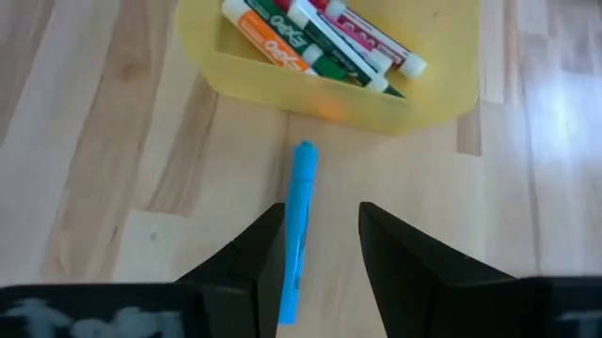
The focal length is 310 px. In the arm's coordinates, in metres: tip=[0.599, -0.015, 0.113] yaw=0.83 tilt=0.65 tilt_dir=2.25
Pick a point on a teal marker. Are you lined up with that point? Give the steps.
Teal marker: at (326, 69)
Going straight down, the gripper lands at: (298, 238)
Error right in the picture ≈ 0.019 m
Error up in the picture ≈ 0.124 m
Picture right, in the arm's axes = (cos(yaw), sin(yaw)) = (cos(0.83), sin(0.83)) = (0.675, 0.738)
Picture up, in the arm's axes = (-sin(yaw), cos(yaw)) = (-0.738, 0.675)
Move = error right × picture right + error up × picture up = 0.019 × (0.675, 0.738) + 0.124 × (-0.738, 0.675) = (-0.079, 0.098) m
New position = tip + move = (0.599, -0.015) + (-0.079, 0.098) = (0.520, 0.083) m
Distance to move = √((-0.079)² + 0.098²) = 0.126 m
Lined up (within 0.02 m)? 0.126 ≥ 0.02, so no
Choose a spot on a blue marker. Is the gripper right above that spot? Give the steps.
Blue marker: at (306, 150)
Going straight down, the gripper lands at: (298, 238)
Error right in the picture ≈ 0.005 m
Error up in the picture ≈ 0.061 m
Picture right, in the arm's axes = (cos(yaw), sin(yaw)) = (cos(0.83), sin(0.83)) = (0.675, 0.738)
Picture up, in the arm's axes = (-sin(yaw), cos(yaw)) = (-0.738, 0.675)
Move = error right × picture right + error up × picture up = 0.005 × (0.675, 0.738) + 0.061 × (-0.738, 0.675) = (-0.042, 0.045) m
New position = tip + move = (0.599, -0.015) + (-0.042, 0.045) = (0.557, 0.030) m
Distance to move = √((-0.042)² + 0.045²) = 0.062 m
Lined up (within 0.02 m)? 0.062 ≥ 0.02, so no
